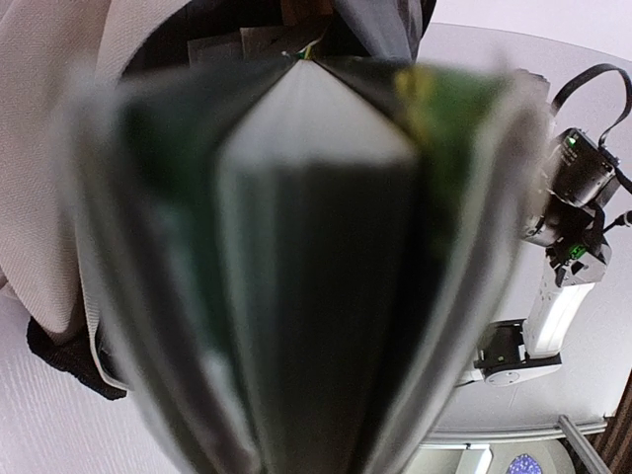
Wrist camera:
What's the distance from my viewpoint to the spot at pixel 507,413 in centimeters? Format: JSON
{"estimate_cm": 70.1}
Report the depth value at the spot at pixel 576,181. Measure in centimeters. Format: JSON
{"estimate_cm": 22.1}
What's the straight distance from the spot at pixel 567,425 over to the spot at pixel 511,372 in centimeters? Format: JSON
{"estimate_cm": 54.9}
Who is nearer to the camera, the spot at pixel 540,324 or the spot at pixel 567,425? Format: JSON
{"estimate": "spot at pixel 540,324"}
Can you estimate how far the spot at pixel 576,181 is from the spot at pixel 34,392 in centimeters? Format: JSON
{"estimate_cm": 39.2}
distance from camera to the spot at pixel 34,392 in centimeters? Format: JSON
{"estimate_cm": 10.8}
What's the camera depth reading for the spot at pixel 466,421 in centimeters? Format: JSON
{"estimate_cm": 73.2}
